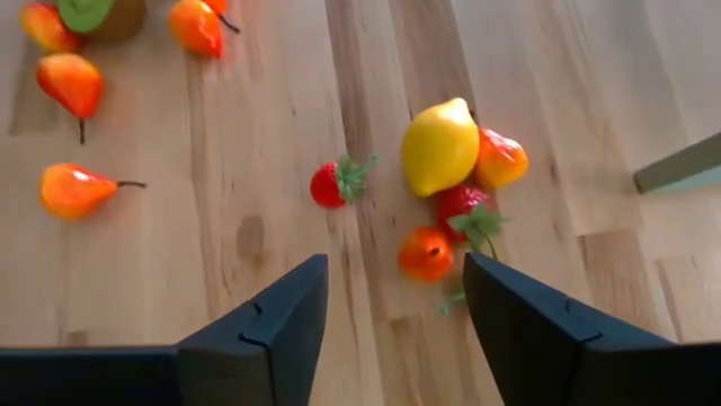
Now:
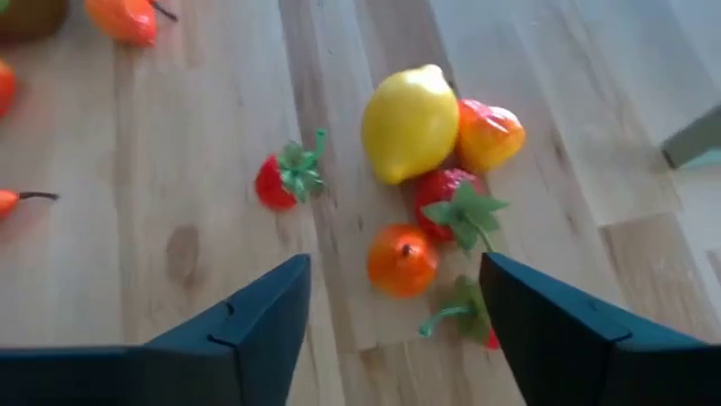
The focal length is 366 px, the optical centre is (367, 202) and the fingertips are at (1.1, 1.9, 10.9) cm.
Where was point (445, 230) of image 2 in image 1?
[461, 234]
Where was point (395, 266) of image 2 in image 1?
[424, 261]
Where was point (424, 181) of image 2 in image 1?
[448, 195]
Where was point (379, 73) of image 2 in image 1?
[413, 96]
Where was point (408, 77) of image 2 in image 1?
[441, 111]
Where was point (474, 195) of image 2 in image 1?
[487, 211]
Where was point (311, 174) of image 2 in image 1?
[357, 181]
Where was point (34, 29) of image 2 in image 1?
[116, 36]
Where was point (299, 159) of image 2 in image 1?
[348, 170]
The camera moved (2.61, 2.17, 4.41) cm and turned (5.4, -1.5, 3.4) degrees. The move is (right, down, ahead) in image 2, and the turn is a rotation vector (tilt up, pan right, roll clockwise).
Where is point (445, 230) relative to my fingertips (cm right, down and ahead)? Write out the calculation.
In image 1: (461, 234)
Lens distortion: small
With the camera's turn undone = (461, 234) rotated by (-5.4, 1.5, -3.4) degrees = (475, 263)
Disparity in y = 263 - 230 = 33 px
Pixels from centre = 263 - 202 = 61 px
Depth = (focal length * move down - pixels from centre * move ahead) / disparity = (366 * 2.17 - 61 * 4.41) / 33 = (794.22 - 269.01) / 33 = 525.21 / 33 = 15.9 cm
Right of the camera = (x - centre x) * depth / focal length = (445 - 367) * 15.9 / 366 = 3.4 cm
Down from the camera = (y - centre y) * depth / focal length = (230 - 202) * 15.9 / 366 = 1.2 cm
From the fingertips = (right, down, depth) - fingertips = (3.4, 1.2, 15.9) - (1.1, 1.9, 10.9) = (2.3, -0.7, 5.0) cm
If I closed now, would that point be between the fingertips? no
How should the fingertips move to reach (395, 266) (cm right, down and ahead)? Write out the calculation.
In image 1: (424, 261)
Lens distortion: small
With the camera's turn undone = (424, 261) rotated by (-5.4, 1.5, -3.4) degrees = (440, 293)
Disparity in x = 440 - 395 = 45 px
Pixels from centre = 440 - 367 = 73 px
Depth = (focal length * move right - pixels from centre * move ahead) / disparity = (366 * 2.61 - 73 * 4.41) / 45 = (955.26 - 321.93) / 45 = 633.33 / 45 = 14.1 cm
Right of the camera = (x - centre x) * depth / focal length = (395 - 367) * 14.1 / 366 = 1.1 cm
Down from the camera = (y - centre y) * depth / focal length = (266 - 202) * 14.1 / 366 = 2.5 cm
From the fingertips = (right, down, depth) - fingertips = (1.1, 2.5, 14.1) - (1.1, 1.9, 10.9) = (0.0, 0.6, 3.2) cm
If I closed now, would that point be between the fingertips? no
